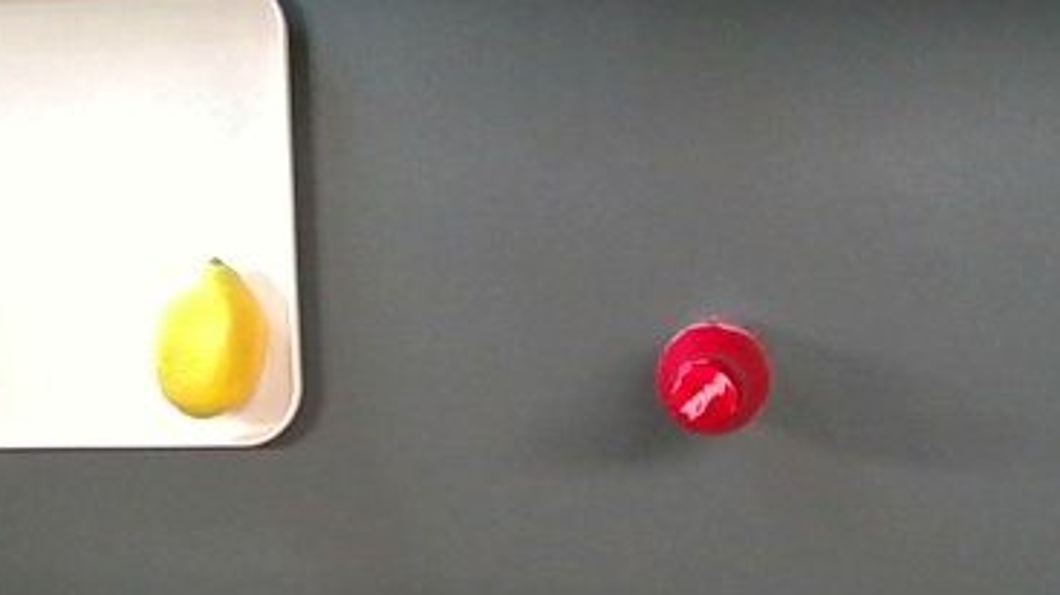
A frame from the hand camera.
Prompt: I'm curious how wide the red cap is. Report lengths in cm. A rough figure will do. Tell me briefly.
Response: The red cap is approximately 5 centimeters in width.

